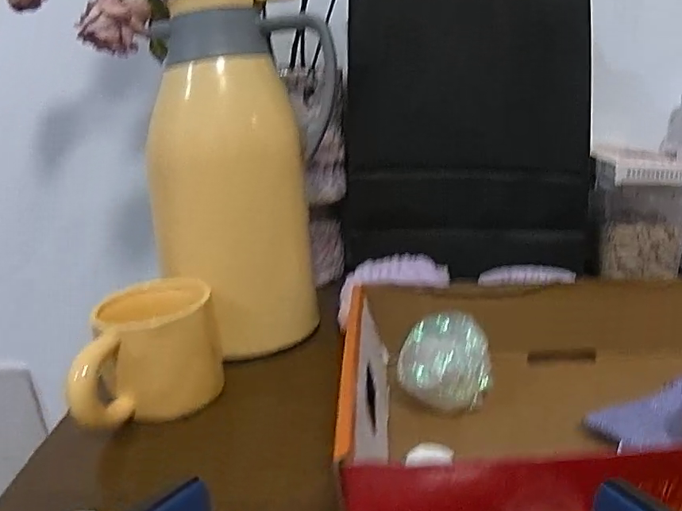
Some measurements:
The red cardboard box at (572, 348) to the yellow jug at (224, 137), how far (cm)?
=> 32.0 cm
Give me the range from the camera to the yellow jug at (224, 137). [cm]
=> 41.7 cm
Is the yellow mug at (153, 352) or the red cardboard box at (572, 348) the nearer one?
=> the yellow mug
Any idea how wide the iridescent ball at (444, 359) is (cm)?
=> 6.1 cm
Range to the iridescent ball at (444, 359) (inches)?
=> 14.8 in
